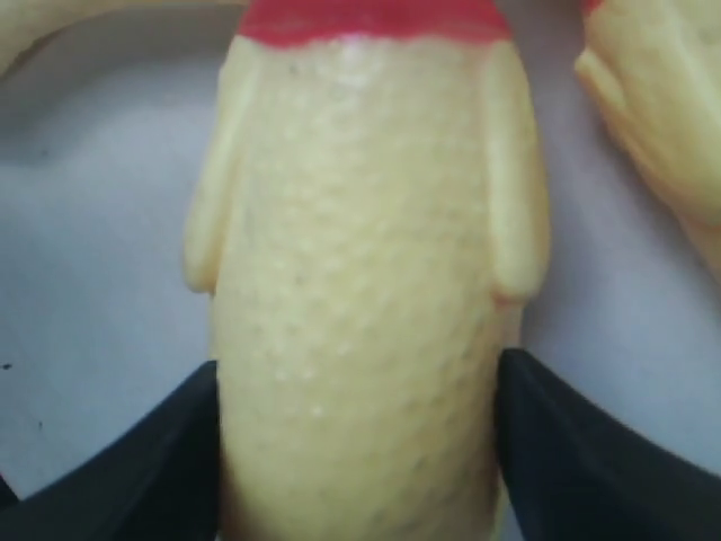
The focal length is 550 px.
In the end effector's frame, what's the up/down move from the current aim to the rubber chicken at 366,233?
Up: 43 mm.

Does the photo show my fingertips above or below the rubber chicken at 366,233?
Below.

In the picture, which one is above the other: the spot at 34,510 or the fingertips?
The fingertips.

